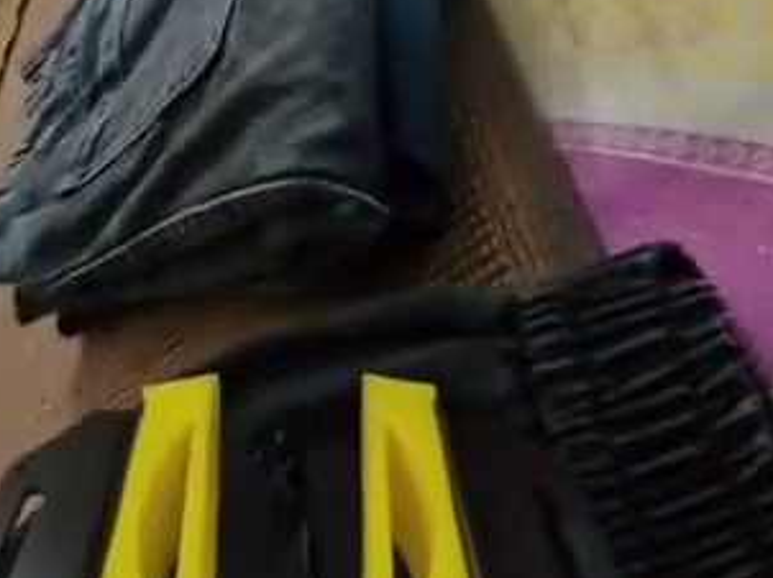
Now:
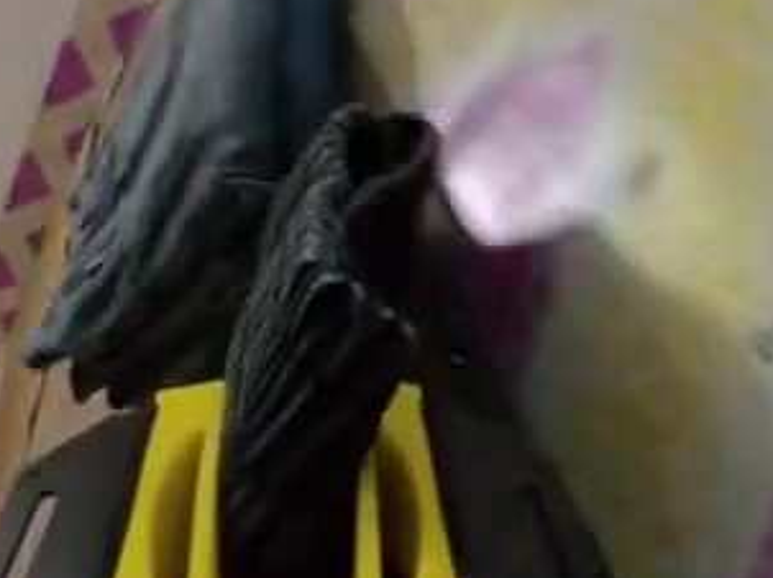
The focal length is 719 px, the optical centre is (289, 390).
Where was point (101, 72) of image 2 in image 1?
out of view
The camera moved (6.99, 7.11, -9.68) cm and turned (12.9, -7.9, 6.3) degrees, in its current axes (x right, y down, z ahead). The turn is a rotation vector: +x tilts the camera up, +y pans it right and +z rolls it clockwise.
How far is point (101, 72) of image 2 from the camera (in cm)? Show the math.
In image 1: out of view, so can't triangulate
Estimated depth ≈ 219.9 cm
